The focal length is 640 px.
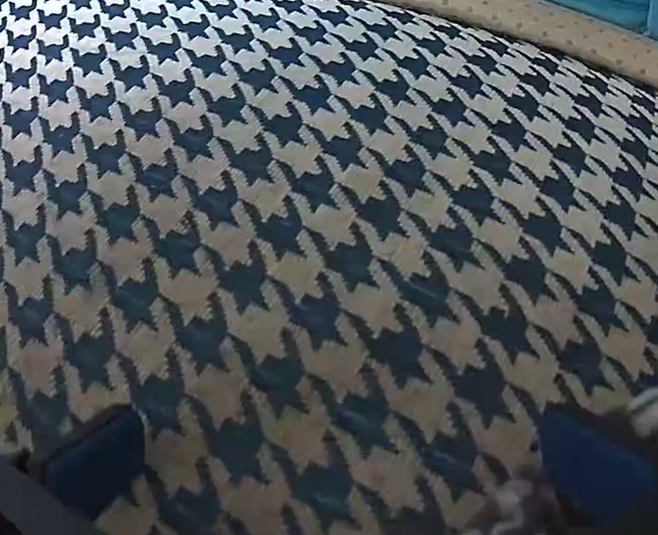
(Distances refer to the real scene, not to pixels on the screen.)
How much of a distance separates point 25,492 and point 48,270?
121 millimetres

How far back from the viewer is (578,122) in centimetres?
24.4

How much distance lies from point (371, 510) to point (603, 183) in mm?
149

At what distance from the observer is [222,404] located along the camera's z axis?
16.1 cm

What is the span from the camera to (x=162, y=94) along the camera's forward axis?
0.242m

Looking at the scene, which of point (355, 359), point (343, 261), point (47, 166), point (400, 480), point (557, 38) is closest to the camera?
point (400, 480)

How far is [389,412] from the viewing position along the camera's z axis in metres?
0.161

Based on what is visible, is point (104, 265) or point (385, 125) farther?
point (385, 125)

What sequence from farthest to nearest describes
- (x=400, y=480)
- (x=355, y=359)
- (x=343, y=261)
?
(x=343, y=261) > (x=355, y=359) > (x=400, y=480)

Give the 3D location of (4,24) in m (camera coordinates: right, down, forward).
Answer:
(-0.166, -0.123, 0.279)

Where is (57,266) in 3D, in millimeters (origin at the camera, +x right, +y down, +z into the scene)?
(-84, 0, 186)

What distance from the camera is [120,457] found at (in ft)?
0.403

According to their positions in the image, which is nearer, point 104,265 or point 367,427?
point 367,427

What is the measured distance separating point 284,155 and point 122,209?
0.059 meters

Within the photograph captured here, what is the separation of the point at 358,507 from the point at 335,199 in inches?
3.99

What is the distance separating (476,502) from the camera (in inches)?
5.73

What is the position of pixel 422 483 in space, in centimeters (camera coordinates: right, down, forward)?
(2.3, 5.3, 14.9)

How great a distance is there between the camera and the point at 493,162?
224 millimetres

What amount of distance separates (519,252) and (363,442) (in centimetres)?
8.2

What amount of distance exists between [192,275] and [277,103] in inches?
3.40

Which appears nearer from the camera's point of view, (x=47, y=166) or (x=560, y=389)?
(x=560, y=389)

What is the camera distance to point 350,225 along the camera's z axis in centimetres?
20.1

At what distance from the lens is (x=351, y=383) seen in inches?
6.53
